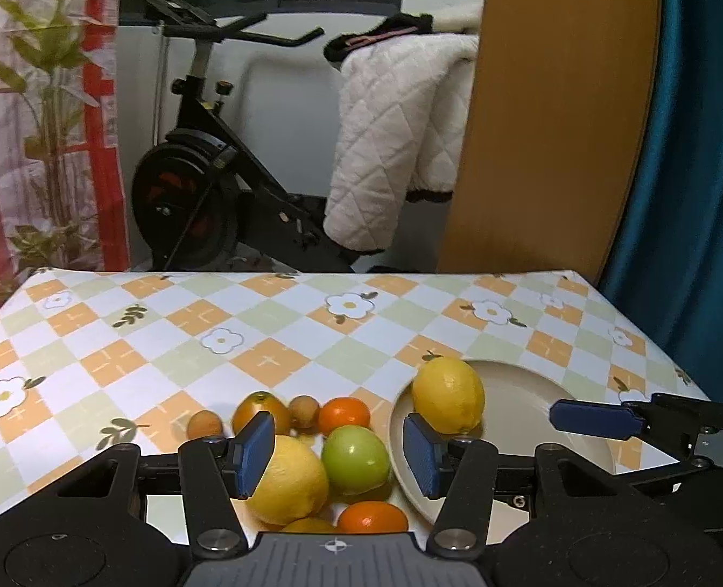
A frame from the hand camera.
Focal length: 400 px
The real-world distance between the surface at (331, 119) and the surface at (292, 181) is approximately 267 millimeters.
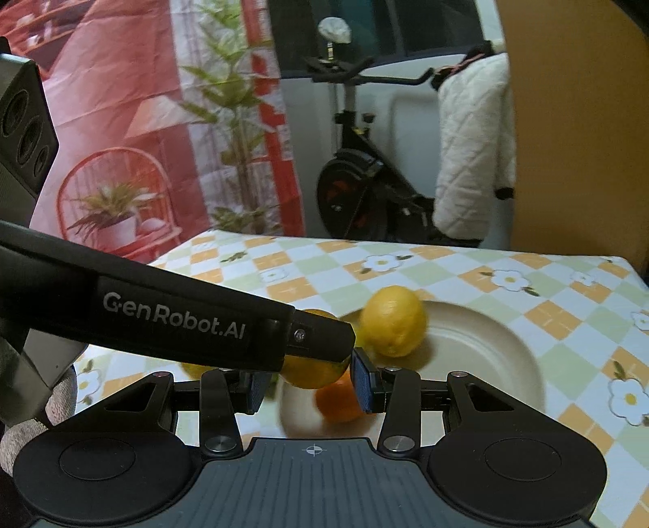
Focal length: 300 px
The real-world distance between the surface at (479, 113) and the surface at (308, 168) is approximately 1098 millimeters.
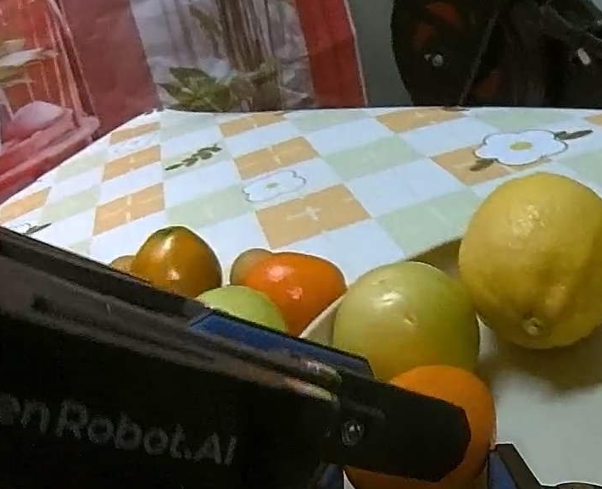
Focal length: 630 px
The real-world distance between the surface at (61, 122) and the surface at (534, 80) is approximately 848 millimeters.
